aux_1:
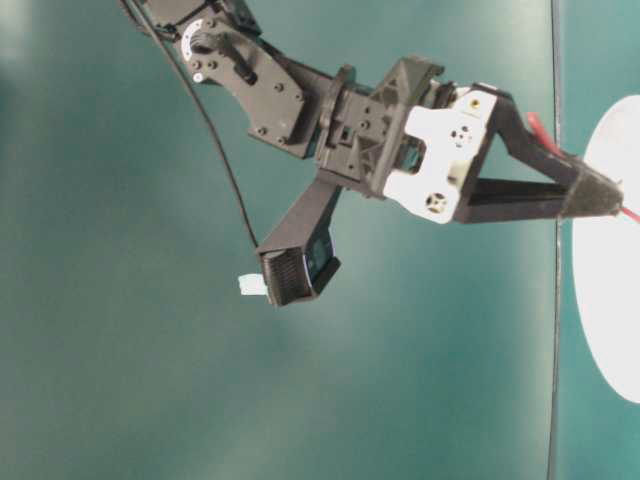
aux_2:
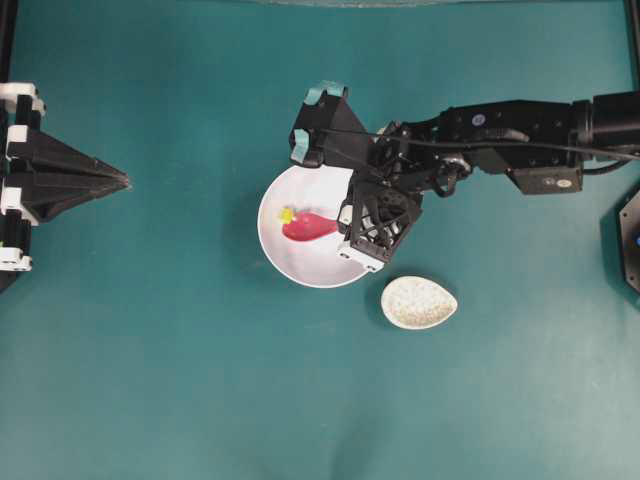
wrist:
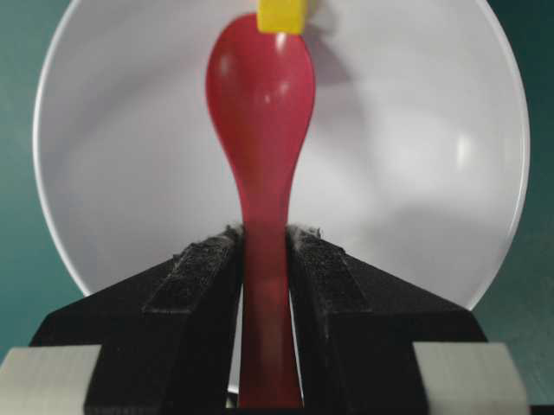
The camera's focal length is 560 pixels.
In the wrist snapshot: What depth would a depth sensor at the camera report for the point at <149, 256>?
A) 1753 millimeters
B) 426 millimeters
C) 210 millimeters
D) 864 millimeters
C) 210 millimeters
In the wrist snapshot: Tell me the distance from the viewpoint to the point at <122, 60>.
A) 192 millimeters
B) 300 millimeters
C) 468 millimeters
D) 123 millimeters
A) 192 millimeters
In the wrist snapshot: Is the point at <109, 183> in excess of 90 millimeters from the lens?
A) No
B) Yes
B) Yes
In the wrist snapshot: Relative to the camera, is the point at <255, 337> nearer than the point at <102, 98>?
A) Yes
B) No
A) Yes
